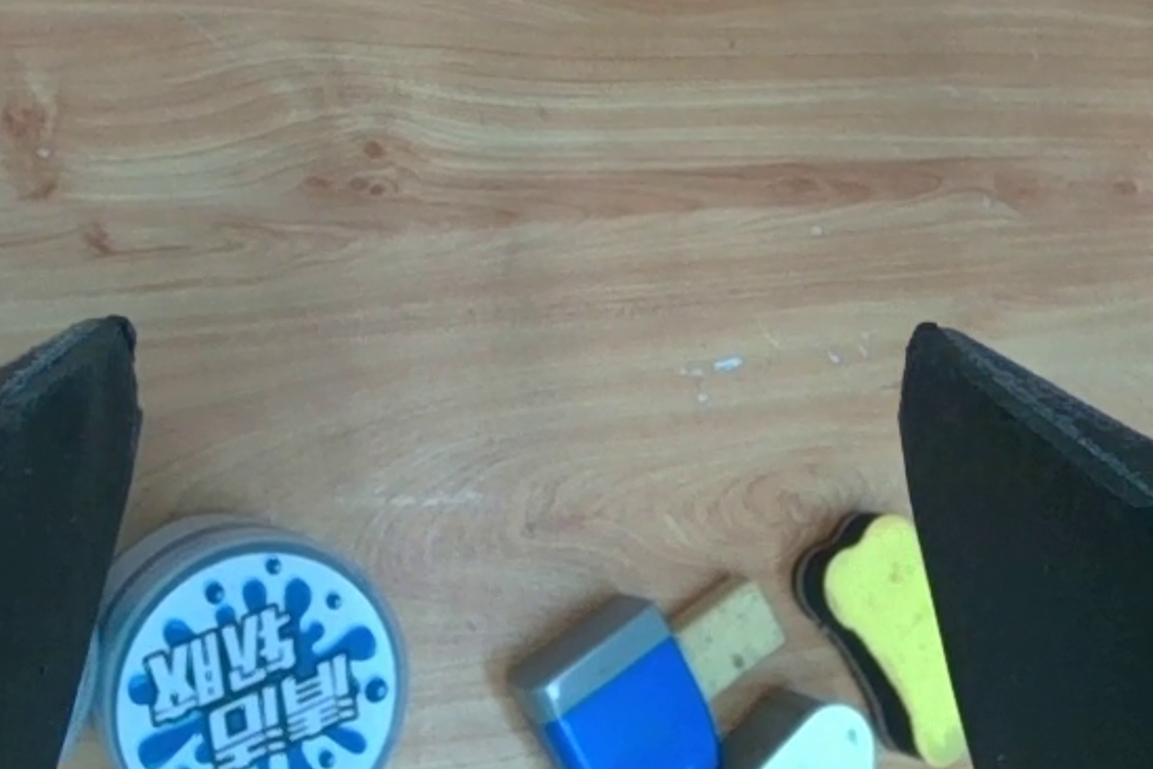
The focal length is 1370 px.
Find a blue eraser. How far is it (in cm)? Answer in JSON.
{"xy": [602, 686], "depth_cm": 36.0}
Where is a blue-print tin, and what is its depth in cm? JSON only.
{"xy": [248, 702], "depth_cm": 28.1}
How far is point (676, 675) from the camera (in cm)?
36.9
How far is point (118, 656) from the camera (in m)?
0.273
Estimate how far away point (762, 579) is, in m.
0.406
